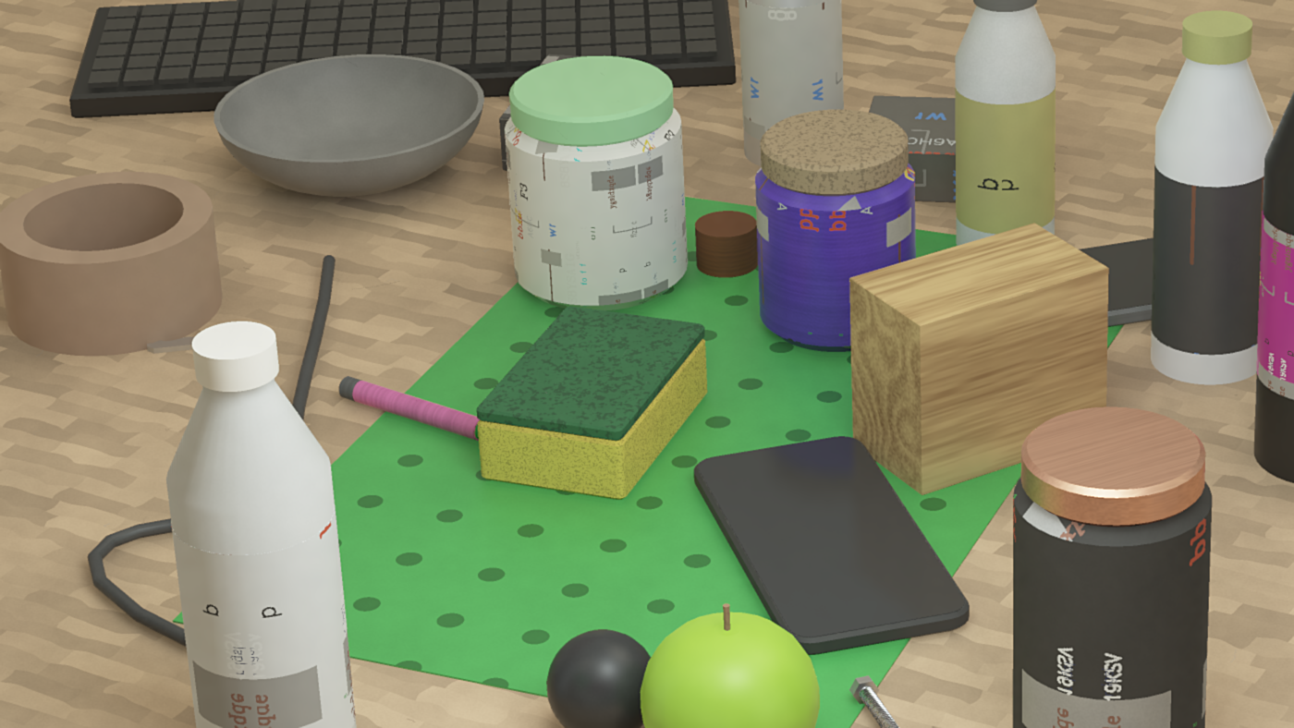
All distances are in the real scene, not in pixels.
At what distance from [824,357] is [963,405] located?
0.138 m

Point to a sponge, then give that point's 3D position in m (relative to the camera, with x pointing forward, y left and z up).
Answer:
(592, 402), at (1.537, 0.023, -0.016)

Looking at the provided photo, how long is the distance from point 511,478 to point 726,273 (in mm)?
218

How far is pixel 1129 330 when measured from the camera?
1653 mm

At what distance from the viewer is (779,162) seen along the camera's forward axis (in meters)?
1.611

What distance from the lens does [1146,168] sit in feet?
5.941

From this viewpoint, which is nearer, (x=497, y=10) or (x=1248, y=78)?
(x=1248, y=78)

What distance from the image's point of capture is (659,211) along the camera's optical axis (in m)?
1.677

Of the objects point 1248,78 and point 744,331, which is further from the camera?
point 744,331

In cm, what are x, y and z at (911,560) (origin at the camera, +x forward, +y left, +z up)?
(146.1, -10.8, -8.0)

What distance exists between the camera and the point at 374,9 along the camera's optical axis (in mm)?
2014

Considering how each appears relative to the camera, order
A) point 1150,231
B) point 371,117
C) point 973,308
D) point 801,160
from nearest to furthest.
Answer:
point 973,308
point 801,160
point 1150,231
point 371,117

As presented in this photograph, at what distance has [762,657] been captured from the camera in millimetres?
1309

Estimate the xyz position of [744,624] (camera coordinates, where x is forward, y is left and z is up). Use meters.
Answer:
(1.323, -0.036, -0.096)

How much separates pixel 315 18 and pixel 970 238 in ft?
1.499

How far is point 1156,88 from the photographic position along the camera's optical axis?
74.83 inches

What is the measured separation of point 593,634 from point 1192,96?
1.278 ft

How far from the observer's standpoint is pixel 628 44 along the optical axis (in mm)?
1943
